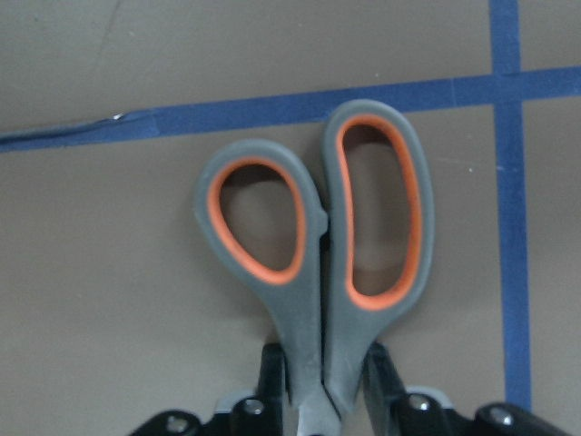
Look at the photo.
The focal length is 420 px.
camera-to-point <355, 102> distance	5.6 inches
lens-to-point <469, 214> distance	5.8 inches
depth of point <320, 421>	6.0 inches
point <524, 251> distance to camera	5.9 inches
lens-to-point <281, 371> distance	5.4 inches
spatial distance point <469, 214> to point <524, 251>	0.9 inches
